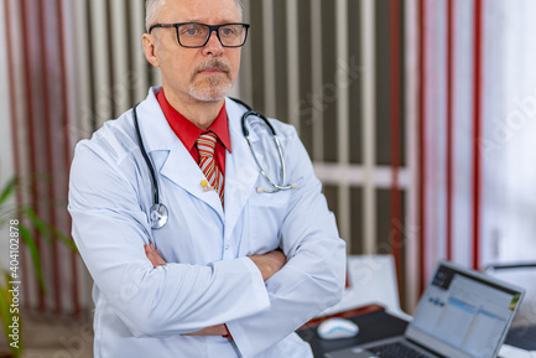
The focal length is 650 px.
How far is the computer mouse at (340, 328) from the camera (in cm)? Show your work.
Edge pixels: (317, 330), (358, 326)
Physical size ≈ 11.8 cm
Size in pixels = sqrt((358 - 317)^2 + (330 - 326)^2) = 41 px
Distance = focal length * physical size / size in pixels = 650 * 11.8 / 41 = 187.1 cm
